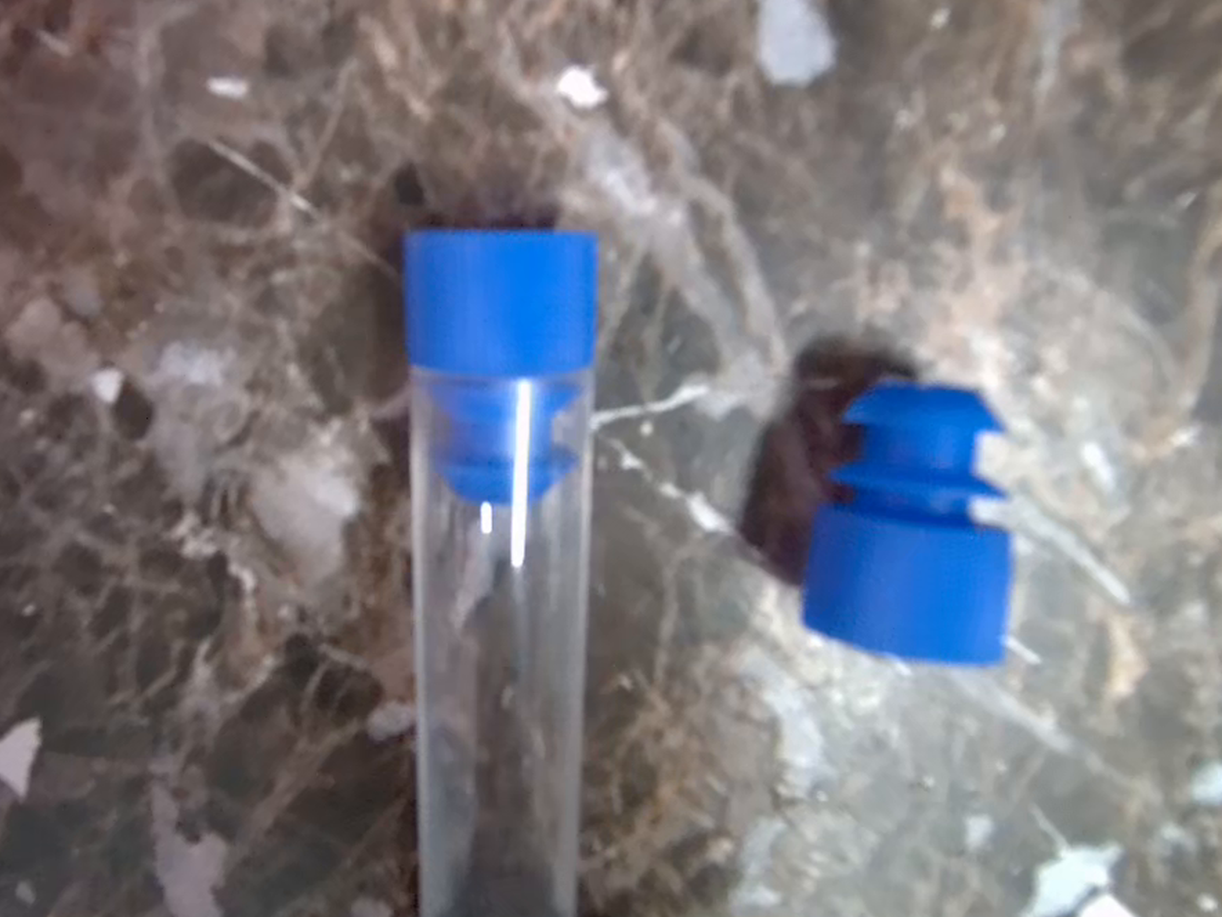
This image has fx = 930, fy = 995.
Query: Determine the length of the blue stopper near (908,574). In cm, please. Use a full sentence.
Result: A ruler laid along the blue stopper near (908,574) would read about 2.0 cm.
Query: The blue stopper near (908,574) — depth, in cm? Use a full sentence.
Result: The estimated depth of the blue stopper near (908,574) from the camera is 7.2 cm.
